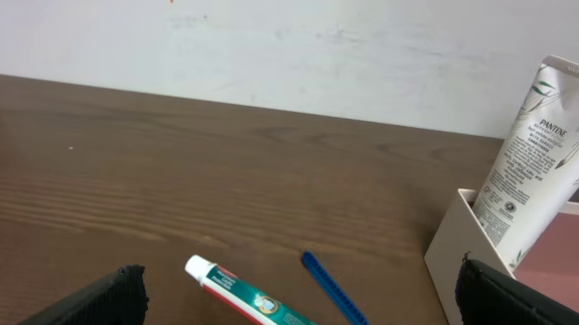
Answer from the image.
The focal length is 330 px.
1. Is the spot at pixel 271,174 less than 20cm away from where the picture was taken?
no
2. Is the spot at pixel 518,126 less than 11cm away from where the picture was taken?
no
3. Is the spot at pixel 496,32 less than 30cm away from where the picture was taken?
no
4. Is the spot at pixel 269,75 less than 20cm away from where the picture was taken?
no
